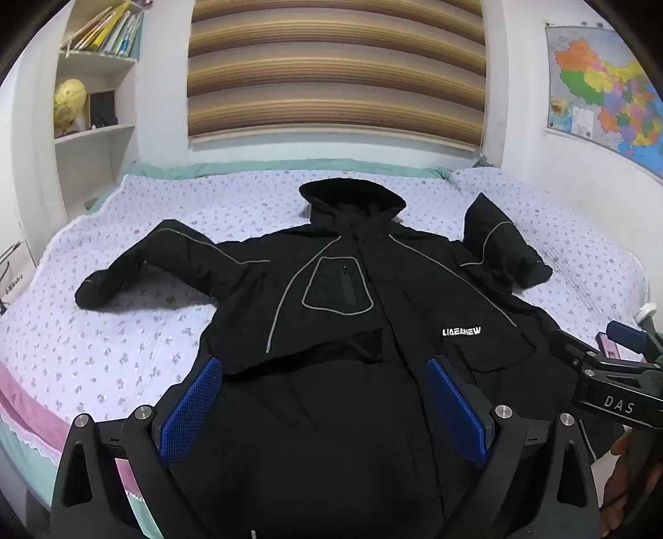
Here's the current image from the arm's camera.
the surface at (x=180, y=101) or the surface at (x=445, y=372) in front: The surface at (x=445, y=372)
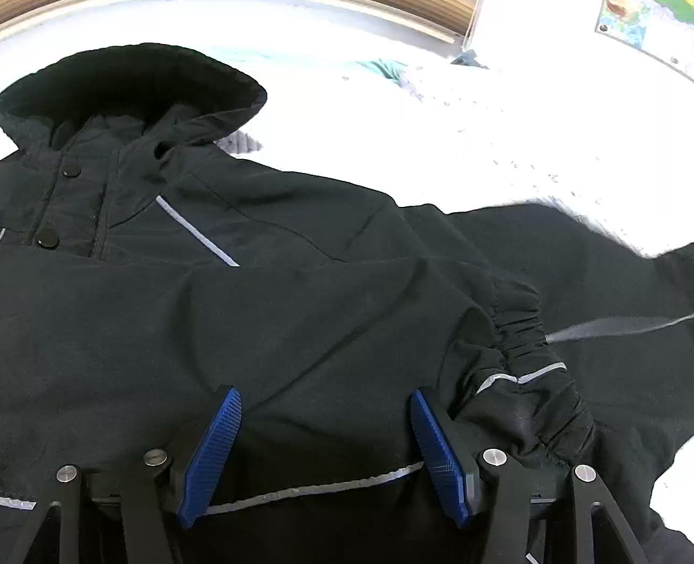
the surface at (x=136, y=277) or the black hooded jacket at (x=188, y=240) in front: The surface at (x=136, y=277)
